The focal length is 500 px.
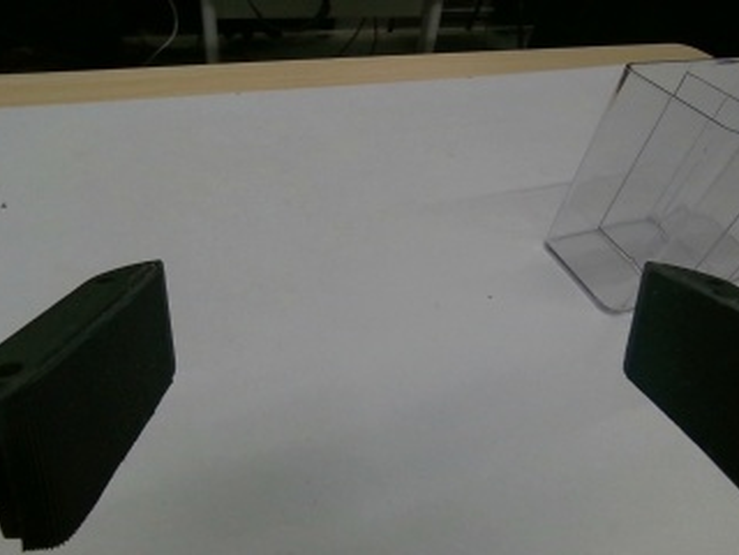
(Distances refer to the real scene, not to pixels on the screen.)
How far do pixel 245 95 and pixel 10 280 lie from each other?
0.21m

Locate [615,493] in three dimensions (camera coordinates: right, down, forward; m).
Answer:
(0.092, 0.080, 0.186)

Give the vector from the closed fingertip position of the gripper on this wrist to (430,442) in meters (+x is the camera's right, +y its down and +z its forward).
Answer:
(0.014, 0.057, 0.079)

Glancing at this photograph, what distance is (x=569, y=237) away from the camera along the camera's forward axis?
0.27 metres

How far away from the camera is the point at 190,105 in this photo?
1.137ft

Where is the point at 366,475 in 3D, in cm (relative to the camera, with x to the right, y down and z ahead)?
(-0.1, 7.1, 17.9)

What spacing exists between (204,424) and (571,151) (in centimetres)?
31.2

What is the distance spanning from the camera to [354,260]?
0.26 m

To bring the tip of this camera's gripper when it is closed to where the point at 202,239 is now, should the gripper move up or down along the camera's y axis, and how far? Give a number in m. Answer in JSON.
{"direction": "up", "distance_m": 0.026}

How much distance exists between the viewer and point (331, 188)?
29.8cm

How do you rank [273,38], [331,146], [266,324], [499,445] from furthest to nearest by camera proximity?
[273,38] → [331,146] → [266,324] → [499,445]

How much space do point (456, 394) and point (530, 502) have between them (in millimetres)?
48

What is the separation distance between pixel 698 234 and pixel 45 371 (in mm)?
248

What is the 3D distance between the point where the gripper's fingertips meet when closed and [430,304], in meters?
0.13

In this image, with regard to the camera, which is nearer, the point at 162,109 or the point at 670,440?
the point at 670,440

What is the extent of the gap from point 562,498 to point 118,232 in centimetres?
23.3

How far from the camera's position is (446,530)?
0.556ft

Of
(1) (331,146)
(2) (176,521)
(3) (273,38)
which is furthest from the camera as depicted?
(3) (273,38)

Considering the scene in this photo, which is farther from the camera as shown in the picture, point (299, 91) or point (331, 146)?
point (299, 91)

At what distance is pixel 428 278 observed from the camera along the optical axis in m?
0.25

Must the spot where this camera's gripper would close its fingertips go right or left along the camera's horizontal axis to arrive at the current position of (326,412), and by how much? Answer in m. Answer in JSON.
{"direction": "left", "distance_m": 0.026}

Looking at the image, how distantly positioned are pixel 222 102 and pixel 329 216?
14.3cm

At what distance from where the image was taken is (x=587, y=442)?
20.0 cm

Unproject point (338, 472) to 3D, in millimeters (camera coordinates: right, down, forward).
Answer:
(-11, 70, 179)

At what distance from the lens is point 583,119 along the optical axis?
0.40m

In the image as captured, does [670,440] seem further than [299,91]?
No

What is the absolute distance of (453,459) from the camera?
0.19m
